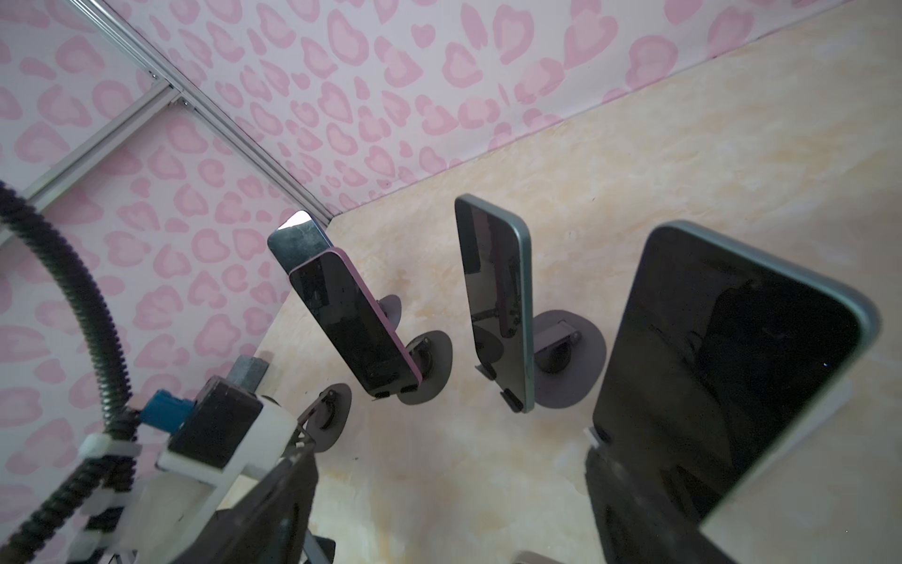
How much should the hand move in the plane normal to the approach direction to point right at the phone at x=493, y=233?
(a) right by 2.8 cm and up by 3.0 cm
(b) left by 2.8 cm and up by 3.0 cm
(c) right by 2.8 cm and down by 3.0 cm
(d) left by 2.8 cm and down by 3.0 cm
a
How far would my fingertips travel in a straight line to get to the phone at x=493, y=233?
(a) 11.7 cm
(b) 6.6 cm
a
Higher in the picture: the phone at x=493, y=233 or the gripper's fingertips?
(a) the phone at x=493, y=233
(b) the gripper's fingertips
a
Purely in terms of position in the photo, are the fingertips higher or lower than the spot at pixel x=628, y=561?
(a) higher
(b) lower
a
